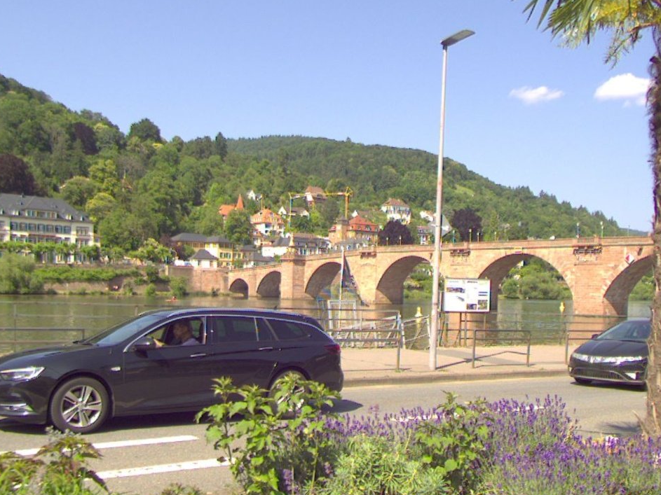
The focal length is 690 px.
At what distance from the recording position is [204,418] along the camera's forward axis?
28.4ft

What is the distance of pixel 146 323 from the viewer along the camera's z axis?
8.47m

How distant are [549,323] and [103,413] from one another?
1915cm

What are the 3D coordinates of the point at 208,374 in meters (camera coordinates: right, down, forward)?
(-0.72, 0.73, 4.00)

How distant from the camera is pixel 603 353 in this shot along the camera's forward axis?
47.3 feet

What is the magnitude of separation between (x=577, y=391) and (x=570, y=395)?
72 cm

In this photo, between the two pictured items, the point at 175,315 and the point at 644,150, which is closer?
the point at 644,150

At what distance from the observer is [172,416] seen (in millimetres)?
8785

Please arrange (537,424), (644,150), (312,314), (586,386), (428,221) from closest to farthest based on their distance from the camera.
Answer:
1. (537,424)
2. (644,150)
3. (586,386)
4. (428,221)
5. (312,314)

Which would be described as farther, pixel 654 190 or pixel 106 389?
pixel 106 389

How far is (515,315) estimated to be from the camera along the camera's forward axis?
2365cm

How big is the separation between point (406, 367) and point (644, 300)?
9928 mm

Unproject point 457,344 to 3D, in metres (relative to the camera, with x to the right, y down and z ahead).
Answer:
(3.77, 2.79, 20.79)

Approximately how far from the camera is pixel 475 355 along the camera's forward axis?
18.0m

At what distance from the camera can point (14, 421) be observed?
800 centimetres

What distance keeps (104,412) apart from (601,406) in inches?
288

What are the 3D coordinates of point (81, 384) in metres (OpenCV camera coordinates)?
(-2.88, 1.52, 7.74)

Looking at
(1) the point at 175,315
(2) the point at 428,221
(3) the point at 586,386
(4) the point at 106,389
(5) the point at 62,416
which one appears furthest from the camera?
(2) the point at 428,221

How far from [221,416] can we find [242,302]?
8675 mm

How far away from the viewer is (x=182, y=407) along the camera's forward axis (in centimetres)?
932

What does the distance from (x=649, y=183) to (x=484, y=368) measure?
10984 millimetres

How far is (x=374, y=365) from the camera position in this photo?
14675 mm

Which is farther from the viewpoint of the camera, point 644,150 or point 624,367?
point 624,367
